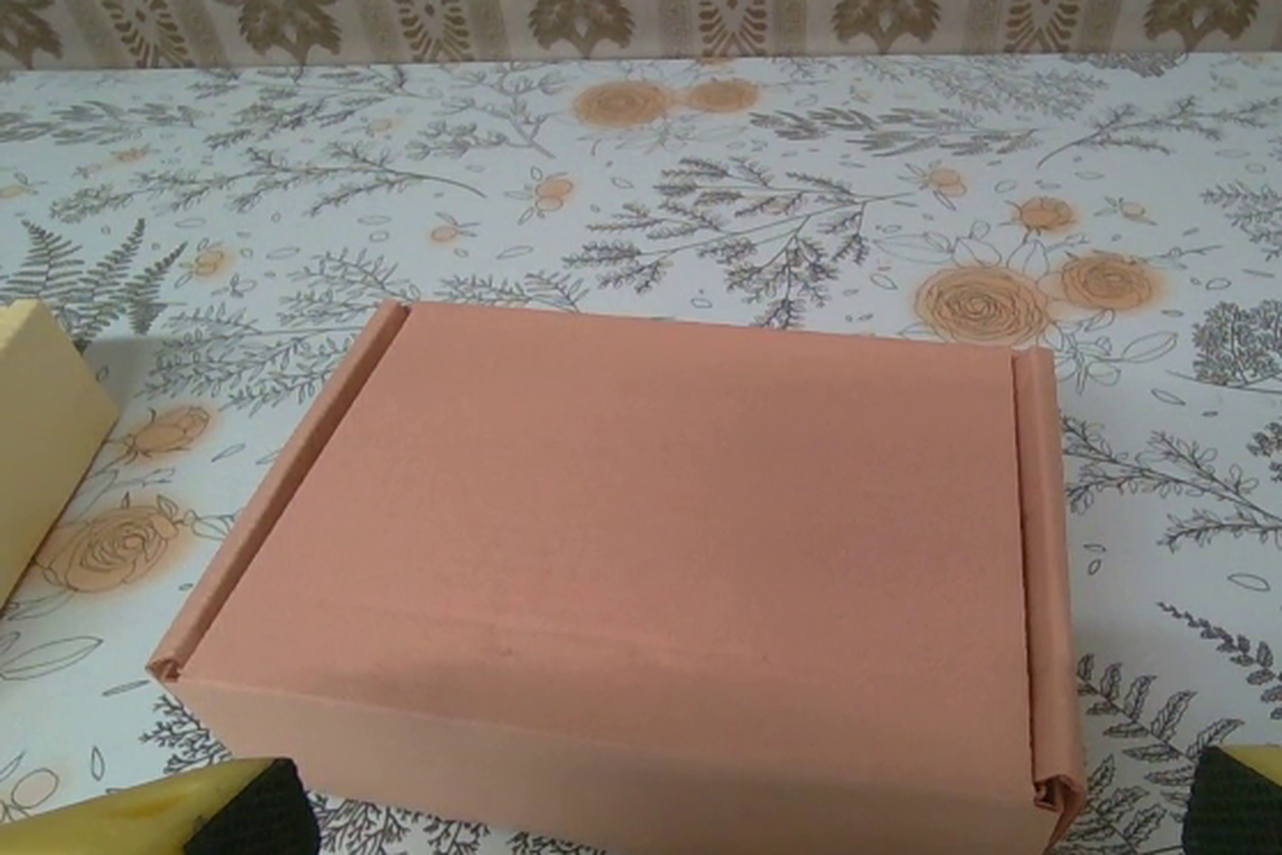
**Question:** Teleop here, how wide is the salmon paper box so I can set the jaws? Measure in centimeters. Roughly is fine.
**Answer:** Close to 11 centimetres.

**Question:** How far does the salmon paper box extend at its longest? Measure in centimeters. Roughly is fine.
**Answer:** Roughly 15 centimetres at its longest.

